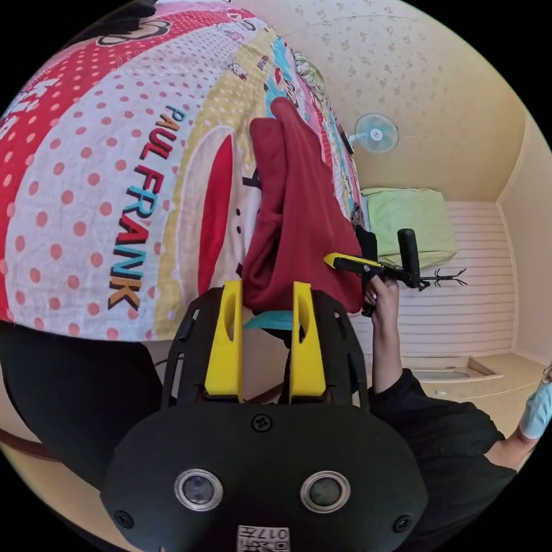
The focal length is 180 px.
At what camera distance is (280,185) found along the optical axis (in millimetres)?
204

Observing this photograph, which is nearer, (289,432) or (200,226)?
(289,432)

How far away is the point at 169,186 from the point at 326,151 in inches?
28.13

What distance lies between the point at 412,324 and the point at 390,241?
1.23 m

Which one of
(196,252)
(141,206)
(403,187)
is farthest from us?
(403,187)

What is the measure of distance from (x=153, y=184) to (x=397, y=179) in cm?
273.1

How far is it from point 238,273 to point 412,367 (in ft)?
9.49

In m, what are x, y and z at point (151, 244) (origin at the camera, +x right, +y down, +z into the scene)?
(-0.089, -0.024, 0.107)

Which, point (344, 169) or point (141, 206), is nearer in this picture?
point (141, 206)

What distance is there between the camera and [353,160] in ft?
4.64

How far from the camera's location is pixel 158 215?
10.8 cm

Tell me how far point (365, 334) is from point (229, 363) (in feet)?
9.84

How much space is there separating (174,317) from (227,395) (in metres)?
0.09

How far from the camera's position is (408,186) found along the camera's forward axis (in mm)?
1878

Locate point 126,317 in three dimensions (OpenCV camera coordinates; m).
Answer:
(-0.104, 0.028, 0.094)

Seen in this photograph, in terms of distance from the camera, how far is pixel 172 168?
113 mm

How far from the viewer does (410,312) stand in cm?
206.7

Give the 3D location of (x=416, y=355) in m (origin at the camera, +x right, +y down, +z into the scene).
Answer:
(2.084, 1.133, 1.935)

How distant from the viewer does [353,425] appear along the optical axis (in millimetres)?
42

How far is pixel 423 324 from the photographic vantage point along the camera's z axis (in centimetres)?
191.8

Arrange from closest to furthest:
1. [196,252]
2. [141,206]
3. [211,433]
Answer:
[211,433]
[141,206]
[196,252]

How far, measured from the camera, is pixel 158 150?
10.1cm

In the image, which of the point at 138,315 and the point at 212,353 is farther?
the point at 138,315
